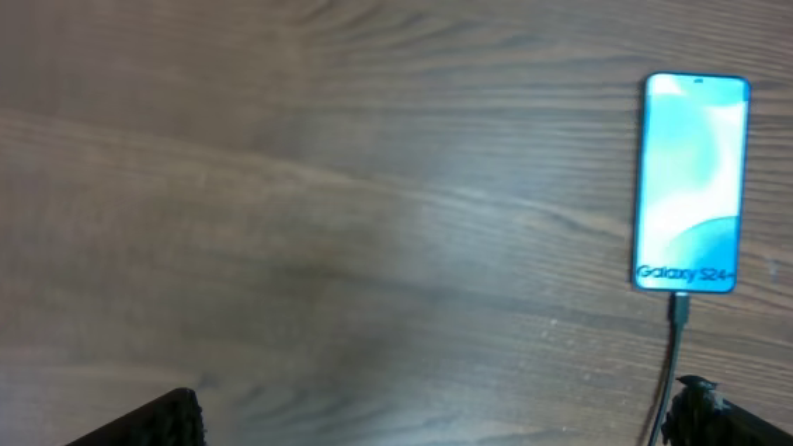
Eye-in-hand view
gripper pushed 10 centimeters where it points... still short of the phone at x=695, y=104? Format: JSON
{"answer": true}
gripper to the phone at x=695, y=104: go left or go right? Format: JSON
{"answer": "right"}
